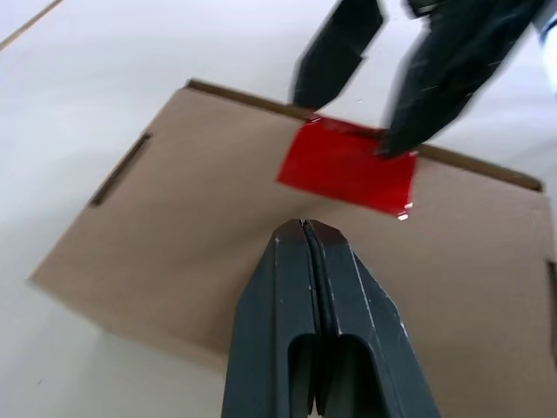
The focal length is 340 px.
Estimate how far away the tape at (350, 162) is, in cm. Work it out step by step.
True span ~ 4.3 cm
Edge pixels: (291, 146), (411, 180)
Span in the image = sqrt((411 - 291)**2 + (180 - 146)**2) = 125 px
Depth = focal length * true span / span in the image = 340 * 4.3 / 125 = 11.7 cm
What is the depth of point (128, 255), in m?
0.098
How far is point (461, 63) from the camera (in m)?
0.093
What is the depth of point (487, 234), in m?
0.106
